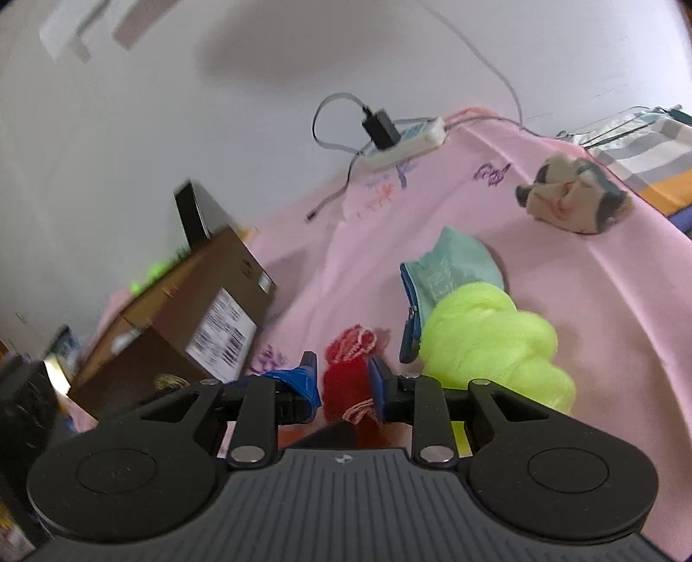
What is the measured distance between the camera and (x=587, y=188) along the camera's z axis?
160mm

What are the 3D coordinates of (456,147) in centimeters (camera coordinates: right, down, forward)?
(17.7, -21.4, 46.2)

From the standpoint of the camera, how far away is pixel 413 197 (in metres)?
0.410

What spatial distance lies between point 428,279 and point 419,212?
0.464ft

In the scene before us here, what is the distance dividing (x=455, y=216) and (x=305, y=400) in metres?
0.266

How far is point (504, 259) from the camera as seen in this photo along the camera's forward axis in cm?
22.7

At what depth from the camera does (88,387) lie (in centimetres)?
28.9

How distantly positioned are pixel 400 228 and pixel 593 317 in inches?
9.65

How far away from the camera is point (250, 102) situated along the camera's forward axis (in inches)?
24.03

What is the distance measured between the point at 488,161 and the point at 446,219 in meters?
0.124

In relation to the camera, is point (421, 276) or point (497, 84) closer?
point (421, 276)

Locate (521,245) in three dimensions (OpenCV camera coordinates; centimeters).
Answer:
(13.9, -2.8, 22.7)

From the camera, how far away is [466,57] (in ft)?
1.715

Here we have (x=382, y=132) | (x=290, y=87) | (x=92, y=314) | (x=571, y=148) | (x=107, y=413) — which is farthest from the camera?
(x=92, y=314)

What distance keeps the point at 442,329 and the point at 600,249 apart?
5.66 inches

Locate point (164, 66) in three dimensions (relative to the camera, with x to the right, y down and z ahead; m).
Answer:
(-0.427, -0.508, 0.546)

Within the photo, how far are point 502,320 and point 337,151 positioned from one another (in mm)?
633

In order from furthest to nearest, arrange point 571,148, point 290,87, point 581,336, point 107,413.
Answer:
1. point 290,87
2. point 571,148
3. point 107,413
4. point 581,336

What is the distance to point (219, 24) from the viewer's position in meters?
0.497

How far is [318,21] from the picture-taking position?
50.2 centimetres

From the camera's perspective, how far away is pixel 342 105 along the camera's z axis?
0.611 meters

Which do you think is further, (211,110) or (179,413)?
(211,110)
